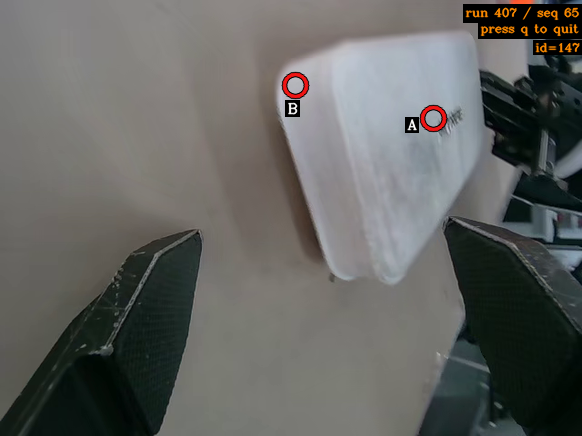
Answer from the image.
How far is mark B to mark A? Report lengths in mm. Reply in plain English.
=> roughly 82 millimetres
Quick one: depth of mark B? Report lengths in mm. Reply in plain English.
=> Maybe 114 millimetres.
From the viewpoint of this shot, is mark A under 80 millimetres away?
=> no
